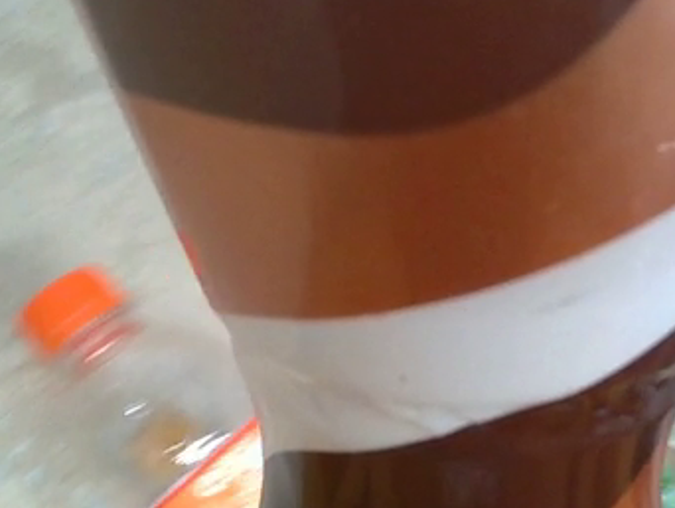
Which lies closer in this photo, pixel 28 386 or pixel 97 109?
pixel 28 386

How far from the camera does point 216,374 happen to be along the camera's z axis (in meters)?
0.299

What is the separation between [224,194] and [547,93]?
0.064 ft

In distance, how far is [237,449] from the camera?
9.14 inches

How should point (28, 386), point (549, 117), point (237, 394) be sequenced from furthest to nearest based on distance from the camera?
point (237, 394), point (28, 386), point (549, 117)

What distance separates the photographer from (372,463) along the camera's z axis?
49 mm

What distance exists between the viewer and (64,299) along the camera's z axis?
0.821 ft

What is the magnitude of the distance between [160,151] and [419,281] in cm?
1.7

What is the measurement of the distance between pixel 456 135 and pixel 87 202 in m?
0.287

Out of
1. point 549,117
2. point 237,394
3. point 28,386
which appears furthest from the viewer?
point 237,394

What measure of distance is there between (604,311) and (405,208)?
13 millimetres

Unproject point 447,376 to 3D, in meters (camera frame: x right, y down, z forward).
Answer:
(0.007, 0.007, 0.046)

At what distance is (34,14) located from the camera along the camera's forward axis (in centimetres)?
33.2

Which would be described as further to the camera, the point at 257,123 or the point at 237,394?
the point at 237,394

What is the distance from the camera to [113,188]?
0.315 meters

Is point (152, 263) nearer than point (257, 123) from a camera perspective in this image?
No

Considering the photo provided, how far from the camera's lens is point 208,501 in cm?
22.5

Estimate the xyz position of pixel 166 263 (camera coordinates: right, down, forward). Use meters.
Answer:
(-0.065, 0.004, 0.310)

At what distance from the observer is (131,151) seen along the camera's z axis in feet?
1.063

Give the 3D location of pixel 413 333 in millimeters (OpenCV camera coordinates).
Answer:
(5, 5, 45)

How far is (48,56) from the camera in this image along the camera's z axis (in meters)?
0.327

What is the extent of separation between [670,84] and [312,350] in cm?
2.6
